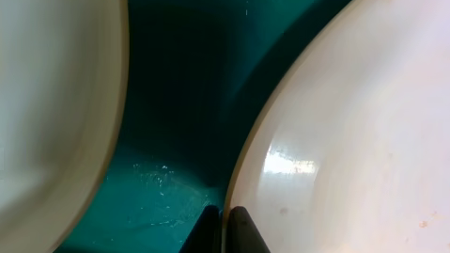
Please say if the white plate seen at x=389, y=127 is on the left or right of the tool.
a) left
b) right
b

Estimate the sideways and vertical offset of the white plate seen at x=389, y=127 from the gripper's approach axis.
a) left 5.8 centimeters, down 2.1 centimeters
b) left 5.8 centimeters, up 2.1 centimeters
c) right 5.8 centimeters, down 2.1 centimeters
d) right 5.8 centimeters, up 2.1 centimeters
d

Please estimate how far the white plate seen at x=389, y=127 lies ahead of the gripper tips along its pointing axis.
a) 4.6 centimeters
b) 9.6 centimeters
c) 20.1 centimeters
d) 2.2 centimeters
d

